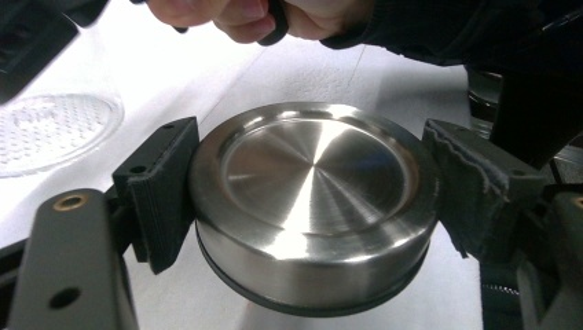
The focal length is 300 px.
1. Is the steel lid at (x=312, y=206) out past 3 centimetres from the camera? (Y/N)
Y.
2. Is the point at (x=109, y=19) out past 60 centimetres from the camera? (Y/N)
N.
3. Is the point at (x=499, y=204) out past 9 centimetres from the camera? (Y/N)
N.
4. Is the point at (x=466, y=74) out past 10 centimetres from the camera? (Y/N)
Y.
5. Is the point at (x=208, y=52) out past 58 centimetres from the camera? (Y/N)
N.
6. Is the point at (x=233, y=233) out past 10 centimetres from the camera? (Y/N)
N.
